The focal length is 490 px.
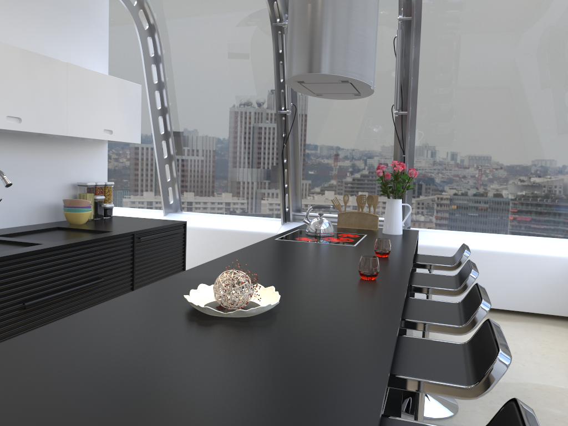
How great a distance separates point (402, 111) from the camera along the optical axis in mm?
4882

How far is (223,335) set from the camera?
4.73 ft

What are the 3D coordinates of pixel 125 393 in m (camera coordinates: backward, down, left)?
(-1.06, 0.39, 0.34)

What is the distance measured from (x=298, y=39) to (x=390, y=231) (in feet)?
5.54

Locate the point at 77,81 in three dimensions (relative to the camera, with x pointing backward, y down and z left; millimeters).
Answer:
(-3579, -954, 1499)

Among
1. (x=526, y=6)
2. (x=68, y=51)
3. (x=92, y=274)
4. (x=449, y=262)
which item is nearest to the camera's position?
(x=92, y=274)

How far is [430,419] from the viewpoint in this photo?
2.72 m

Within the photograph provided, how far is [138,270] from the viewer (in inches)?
145

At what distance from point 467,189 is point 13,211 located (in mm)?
4247

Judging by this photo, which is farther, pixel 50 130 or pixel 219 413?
pixel 50 130

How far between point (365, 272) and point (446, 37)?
3421mm

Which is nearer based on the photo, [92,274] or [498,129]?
[92,274]

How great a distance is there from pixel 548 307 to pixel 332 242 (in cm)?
267

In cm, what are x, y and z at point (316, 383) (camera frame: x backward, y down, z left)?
(-115, 40, -8)

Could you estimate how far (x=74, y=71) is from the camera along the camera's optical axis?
3539 mm

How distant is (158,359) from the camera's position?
125 cm

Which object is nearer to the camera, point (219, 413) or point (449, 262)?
point (219, 413)

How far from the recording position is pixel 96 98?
3788 millimetres

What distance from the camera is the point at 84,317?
1564 mm

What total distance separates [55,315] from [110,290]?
0.51 metres

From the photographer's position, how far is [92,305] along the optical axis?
10.4 ft

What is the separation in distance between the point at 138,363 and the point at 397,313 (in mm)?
928

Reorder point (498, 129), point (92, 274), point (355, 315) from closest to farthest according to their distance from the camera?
point (355, 315), point (92, 274), point (498, 129)
